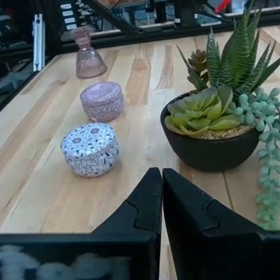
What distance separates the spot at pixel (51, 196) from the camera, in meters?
0.273
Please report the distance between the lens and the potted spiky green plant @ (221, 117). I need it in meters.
0.222
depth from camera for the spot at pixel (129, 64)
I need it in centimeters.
55.2
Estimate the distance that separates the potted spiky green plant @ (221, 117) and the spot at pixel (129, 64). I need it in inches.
14.7
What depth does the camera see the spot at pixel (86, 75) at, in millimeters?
525
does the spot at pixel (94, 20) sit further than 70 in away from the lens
No
